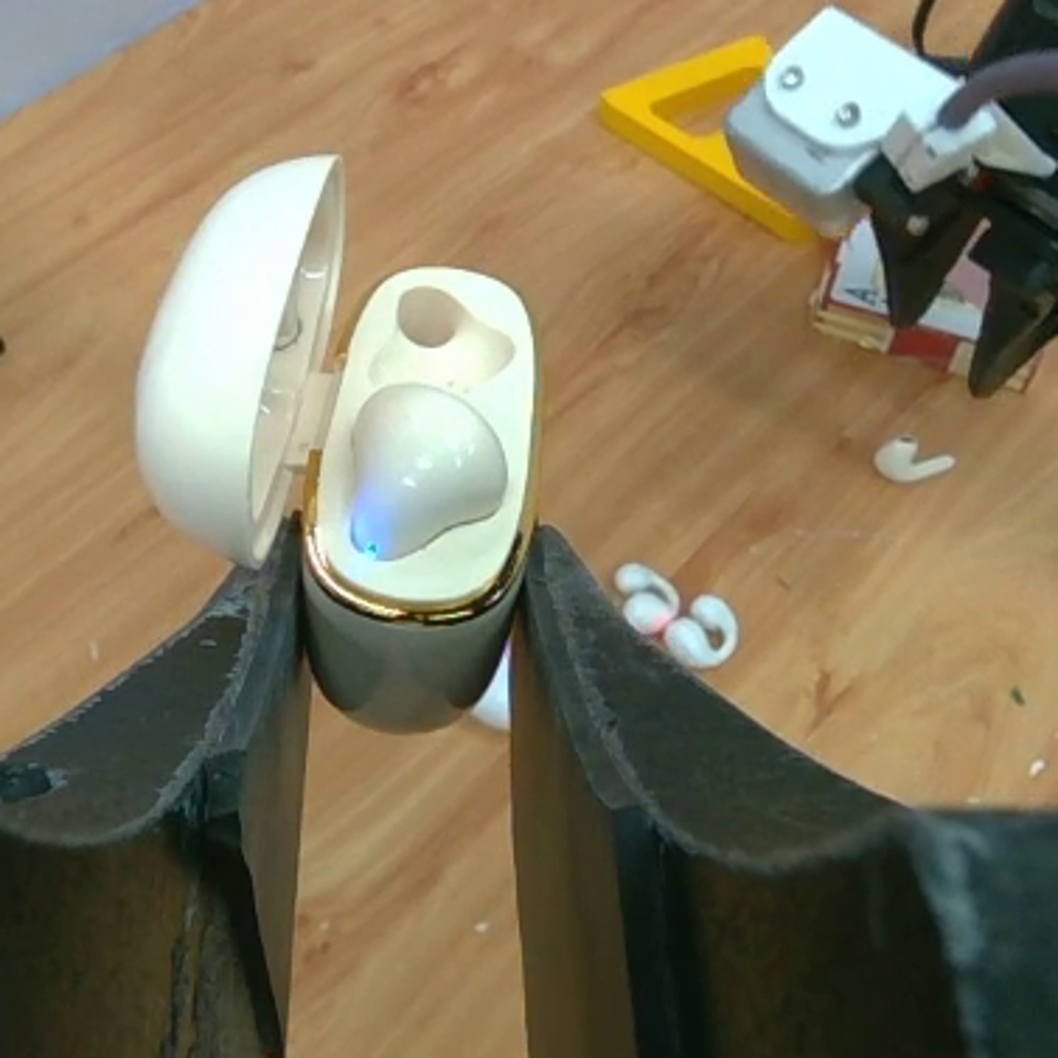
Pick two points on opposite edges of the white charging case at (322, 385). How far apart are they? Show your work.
Physical span: about 4.6 cm
Endpoints: (191, 240), (515, 598)
Apparent span = sqrt((515 - 191)^2 + (598 - 240)^2) = 483 px
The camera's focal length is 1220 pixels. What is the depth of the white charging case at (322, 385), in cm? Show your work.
Depth = focal length * physical span / apparent span = 1220 * 4.6 / 483 = 11.6 cm
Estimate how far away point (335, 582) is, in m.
0.11
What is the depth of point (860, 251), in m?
0.52
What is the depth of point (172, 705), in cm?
9.0
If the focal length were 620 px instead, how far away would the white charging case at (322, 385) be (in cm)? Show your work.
Depth = focal length * physical span / apparent span = 620 * 4.6 / 483 = 5.9 cm
